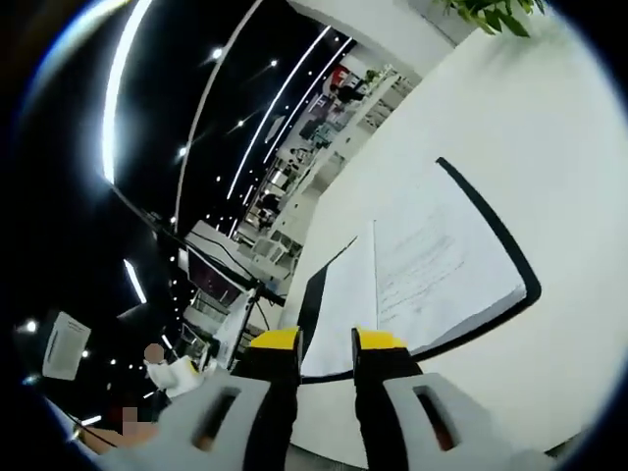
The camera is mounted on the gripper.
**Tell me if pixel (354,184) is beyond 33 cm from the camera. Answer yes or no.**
yes

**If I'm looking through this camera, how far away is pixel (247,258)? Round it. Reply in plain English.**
That's 383 cm.

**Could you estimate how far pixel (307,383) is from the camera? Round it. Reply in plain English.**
Approximately 32 cm.

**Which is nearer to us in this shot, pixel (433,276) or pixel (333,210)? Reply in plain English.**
Pretty sure it's pixel (433,276).

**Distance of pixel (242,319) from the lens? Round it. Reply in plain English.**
Roughly 54 cm from the viewpoint.

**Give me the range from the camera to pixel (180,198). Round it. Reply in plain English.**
I'd estimate 306 cm.

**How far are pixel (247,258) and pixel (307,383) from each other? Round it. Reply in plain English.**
Somewhere around 379 cm.

